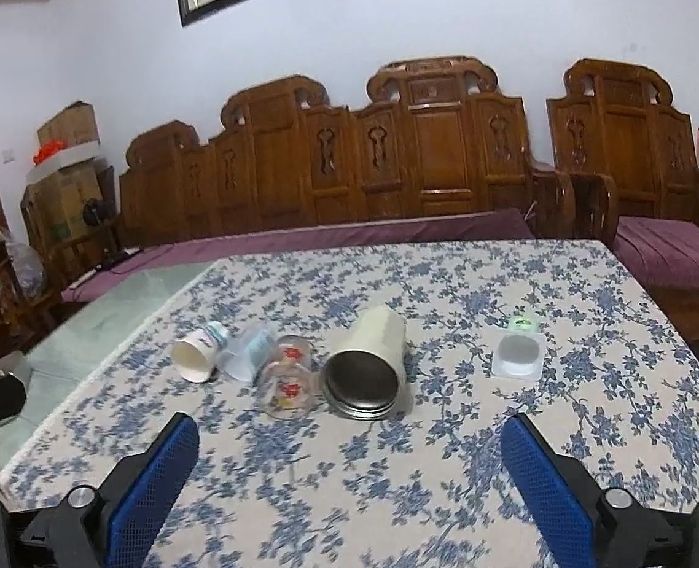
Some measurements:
* **nearer to lens (the surface at (x=249, y=237) / the surface at (x=504, y=120)):** the surface at (x=504, y=120)
* **the surface at (x=151, y=99) depth (from camera):** 1.69 meters
* **the surface at (x=266, y=52) depth (from camera):** 1.46 meters
